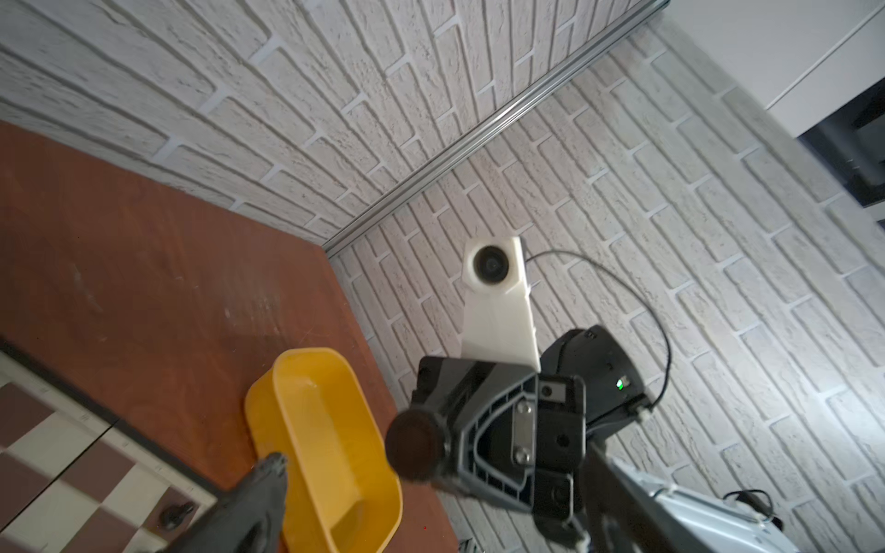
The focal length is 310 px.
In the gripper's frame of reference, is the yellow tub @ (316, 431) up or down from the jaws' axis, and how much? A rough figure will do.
down 29 cm

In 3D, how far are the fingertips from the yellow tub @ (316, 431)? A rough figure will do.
roughly 43 cm

